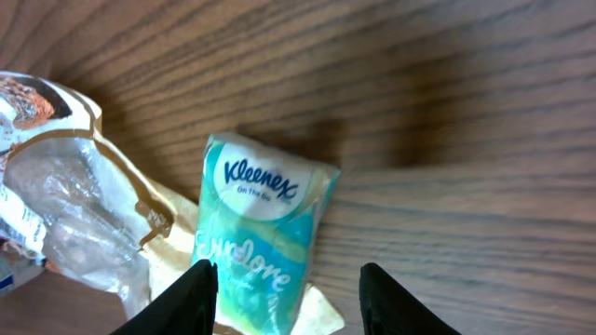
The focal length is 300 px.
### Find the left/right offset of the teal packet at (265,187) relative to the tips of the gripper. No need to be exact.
1 centimeter to the left.

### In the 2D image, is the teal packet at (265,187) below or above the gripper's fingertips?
The teal packet at (265,187) appears above the gripper's fingertips in the 2D image.

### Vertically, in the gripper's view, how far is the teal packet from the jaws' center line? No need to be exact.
2 centimeters up.

